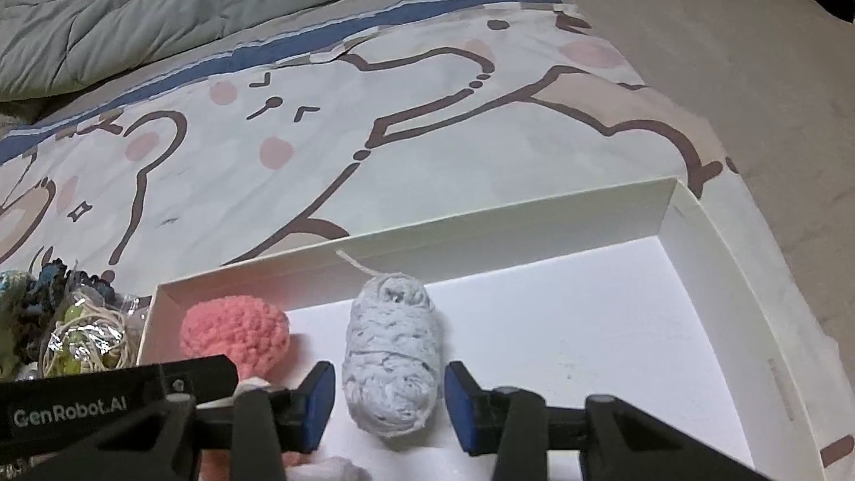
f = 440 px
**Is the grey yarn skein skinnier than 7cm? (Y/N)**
Y

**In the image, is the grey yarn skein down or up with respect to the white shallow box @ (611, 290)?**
down

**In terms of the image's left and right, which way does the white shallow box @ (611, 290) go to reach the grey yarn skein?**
left

